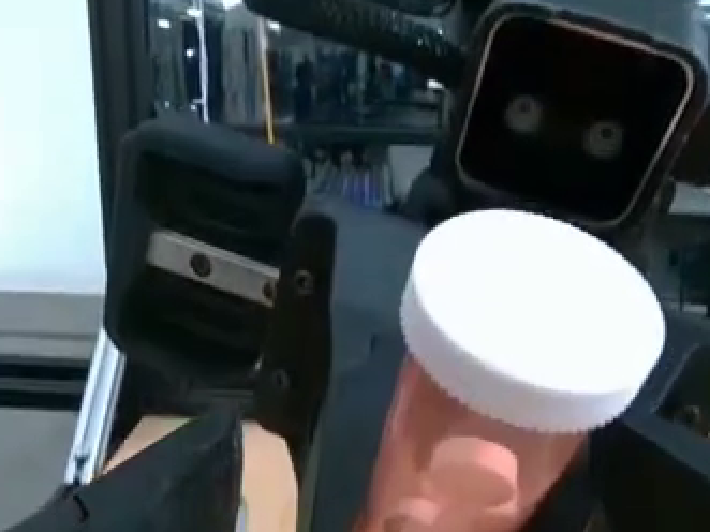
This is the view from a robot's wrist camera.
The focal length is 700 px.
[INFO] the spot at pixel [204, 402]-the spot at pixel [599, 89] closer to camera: the spot at pixel [599, 89]
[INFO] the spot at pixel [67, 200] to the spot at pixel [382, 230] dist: 3.5 meters
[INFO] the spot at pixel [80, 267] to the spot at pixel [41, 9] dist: 1.2 meters
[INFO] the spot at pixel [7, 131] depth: 3.2 meters
